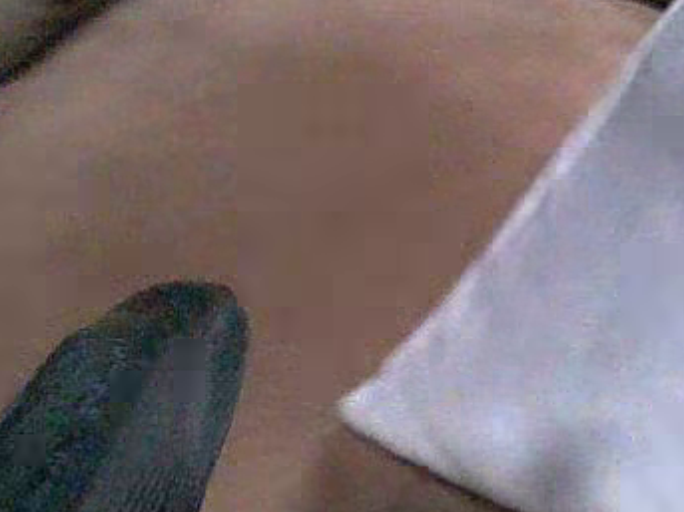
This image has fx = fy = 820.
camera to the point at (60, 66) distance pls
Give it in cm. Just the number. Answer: 54.3
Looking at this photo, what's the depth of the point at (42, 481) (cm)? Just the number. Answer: 6.4
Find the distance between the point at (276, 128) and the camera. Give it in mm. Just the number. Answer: 498
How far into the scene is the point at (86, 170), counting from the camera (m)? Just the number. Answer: 0.479
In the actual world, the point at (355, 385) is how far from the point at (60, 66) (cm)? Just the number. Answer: 30.2
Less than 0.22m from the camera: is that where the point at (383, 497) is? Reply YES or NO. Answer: NO
